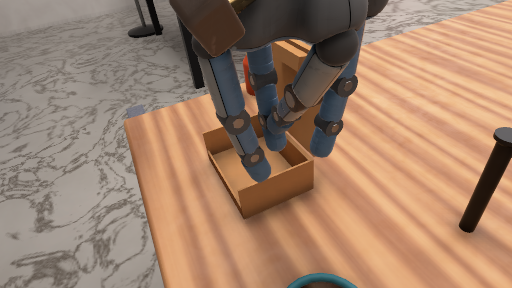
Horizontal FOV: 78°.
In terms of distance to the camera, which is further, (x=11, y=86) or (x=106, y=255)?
(x=11, y=86)

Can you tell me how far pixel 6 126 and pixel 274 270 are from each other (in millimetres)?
2656

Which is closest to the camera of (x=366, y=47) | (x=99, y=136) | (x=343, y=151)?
(x=343, y=151)

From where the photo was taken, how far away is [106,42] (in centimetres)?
361.6

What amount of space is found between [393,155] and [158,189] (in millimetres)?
401

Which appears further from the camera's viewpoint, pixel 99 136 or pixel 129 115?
pixel 129 115

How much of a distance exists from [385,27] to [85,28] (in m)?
3.725

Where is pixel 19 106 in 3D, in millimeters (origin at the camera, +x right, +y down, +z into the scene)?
(-1899, -301, 2529)

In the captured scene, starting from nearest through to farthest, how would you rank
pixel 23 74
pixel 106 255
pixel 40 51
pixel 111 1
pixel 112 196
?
pixel 106 255 < pixel 112 196 < pixel 23 74 < pixel 40 51 < pixel 111 1

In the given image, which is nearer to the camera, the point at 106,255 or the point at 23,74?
the point at 106,255

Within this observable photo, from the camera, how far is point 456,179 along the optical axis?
1.569ft

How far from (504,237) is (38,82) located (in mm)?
3458

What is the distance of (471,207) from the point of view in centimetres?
38.4

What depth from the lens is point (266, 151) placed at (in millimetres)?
566

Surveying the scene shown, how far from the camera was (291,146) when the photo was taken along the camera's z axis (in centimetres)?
49.8

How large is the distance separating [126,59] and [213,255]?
10.242 ft

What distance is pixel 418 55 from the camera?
0.828m

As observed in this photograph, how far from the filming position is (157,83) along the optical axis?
2.601m

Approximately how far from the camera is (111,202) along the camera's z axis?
1.563m

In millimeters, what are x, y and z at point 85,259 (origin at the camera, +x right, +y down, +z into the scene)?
(-711, 482, 1314)

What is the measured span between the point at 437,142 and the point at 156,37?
355.8 centimetres

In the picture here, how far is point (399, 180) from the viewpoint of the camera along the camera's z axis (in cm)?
48.9

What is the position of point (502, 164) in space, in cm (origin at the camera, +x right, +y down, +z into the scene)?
(26.1, 2.2, 33.4)
